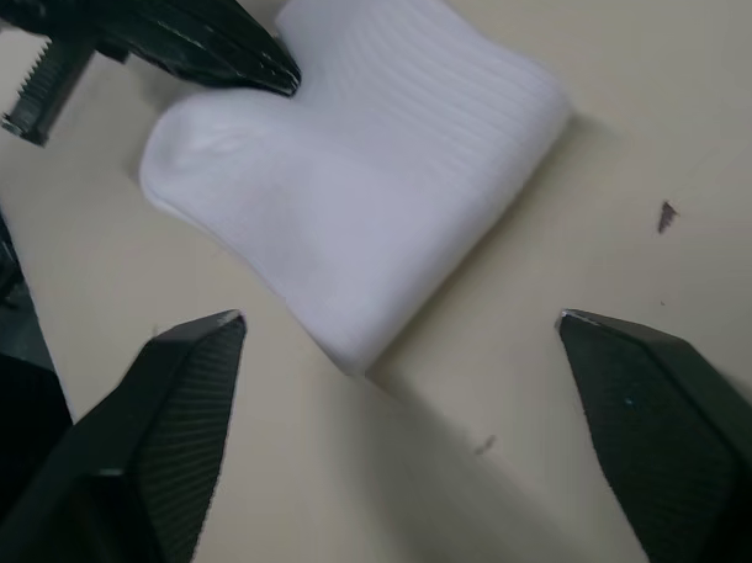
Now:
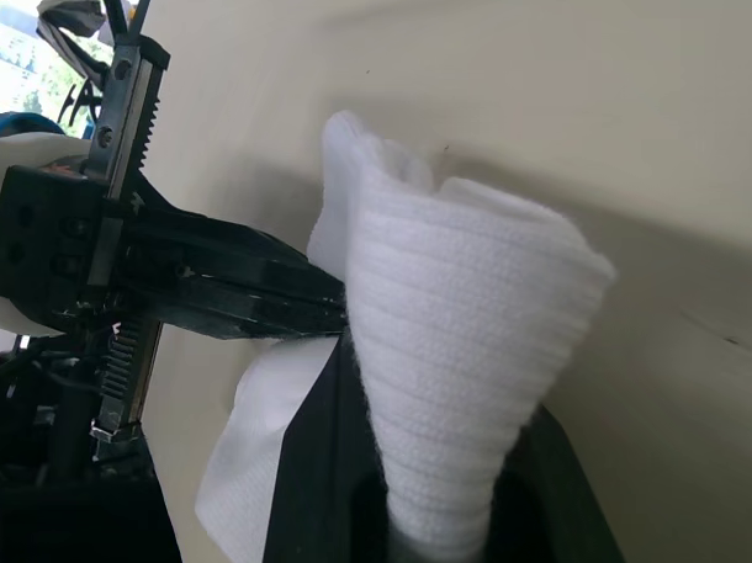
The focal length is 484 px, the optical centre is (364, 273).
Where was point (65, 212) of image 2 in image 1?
out of view
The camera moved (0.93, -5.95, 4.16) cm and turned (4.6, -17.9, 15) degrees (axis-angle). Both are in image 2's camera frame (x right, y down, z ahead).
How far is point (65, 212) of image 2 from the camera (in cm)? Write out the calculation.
Same point in image 1: out of view, so can't triangulate
Depth by eye ≈ 12.4 cm
